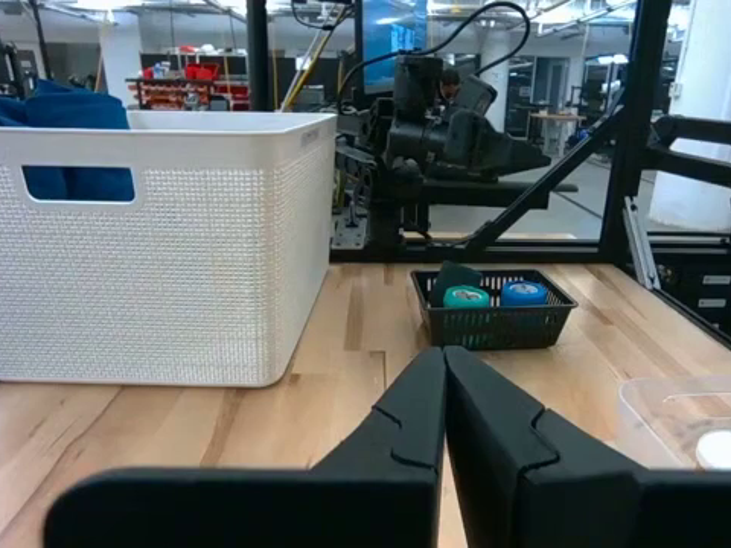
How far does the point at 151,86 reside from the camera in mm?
4555

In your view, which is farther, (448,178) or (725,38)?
(725,38)

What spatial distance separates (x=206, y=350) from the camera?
44.2cm

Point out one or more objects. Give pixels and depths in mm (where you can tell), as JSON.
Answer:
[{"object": "white tub", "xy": [136, 244], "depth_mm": 400}, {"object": "small black basket", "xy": [494, 305]}]

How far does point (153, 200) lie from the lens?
1.259 ft

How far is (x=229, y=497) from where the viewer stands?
0.035 metres

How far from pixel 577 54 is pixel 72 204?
470.1 centimetres

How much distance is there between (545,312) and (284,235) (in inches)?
10.82

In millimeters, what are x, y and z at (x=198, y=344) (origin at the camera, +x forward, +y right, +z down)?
(439, -144, 62)

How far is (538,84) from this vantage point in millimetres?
4264

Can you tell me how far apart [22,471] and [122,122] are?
34.3 cm

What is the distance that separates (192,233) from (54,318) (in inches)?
5.87

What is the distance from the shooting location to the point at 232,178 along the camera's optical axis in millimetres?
374

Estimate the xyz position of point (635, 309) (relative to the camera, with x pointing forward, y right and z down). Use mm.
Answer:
(610, 348, 46)

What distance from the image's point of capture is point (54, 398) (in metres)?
0.445

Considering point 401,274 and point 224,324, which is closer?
point 224,324

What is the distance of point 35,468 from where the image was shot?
365mm

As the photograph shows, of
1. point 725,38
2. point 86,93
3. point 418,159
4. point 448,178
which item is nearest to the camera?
point 86,93
